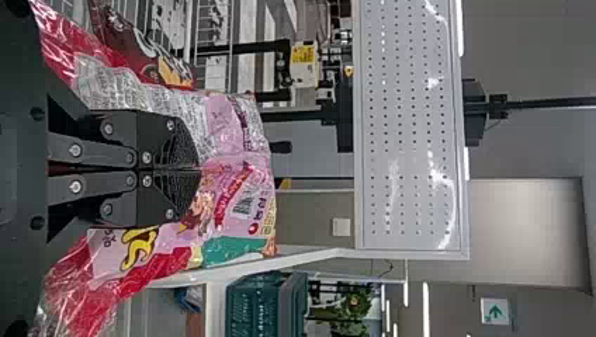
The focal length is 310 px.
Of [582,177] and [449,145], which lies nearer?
[449,145]

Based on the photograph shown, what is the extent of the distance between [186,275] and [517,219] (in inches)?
74.16

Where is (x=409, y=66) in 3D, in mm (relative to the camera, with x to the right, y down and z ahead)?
(201, -188, 557)

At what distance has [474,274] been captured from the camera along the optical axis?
1.672 meters

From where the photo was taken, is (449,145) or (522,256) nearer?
(449,145)

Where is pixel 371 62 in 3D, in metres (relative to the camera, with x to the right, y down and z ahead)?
(0.134, -0.199, 0.569)

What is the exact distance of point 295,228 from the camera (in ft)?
6.961

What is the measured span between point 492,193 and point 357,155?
5.081 ft

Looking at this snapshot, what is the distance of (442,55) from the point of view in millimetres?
552

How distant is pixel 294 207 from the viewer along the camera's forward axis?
2142 millimetres

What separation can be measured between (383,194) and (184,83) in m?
0.389

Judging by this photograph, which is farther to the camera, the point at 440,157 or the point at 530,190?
the point at 530,190

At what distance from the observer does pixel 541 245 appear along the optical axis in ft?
5.255

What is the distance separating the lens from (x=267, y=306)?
106.1 centimetres

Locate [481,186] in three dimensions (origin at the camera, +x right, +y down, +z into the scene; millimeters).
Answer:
(1046, 101, 1746)

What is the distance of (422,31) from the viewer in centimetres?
56.5

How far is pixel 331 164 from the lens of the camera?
2.052 metres

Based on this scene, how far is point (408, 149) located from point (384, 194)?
89mm

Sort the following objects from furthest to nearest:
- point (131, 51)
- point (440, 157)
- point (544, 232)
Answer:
1. point (544, 232)
2. point (440, 157)
3. point (131, 51)

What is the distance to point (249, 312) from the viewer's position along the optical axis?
3.477 feet

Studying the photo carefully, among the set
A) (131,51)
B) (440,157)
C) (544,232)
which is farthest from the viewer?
(544,232)

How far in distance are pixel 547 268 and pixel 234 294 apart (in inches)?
63.07

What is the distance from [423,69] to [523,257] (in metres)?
1.581
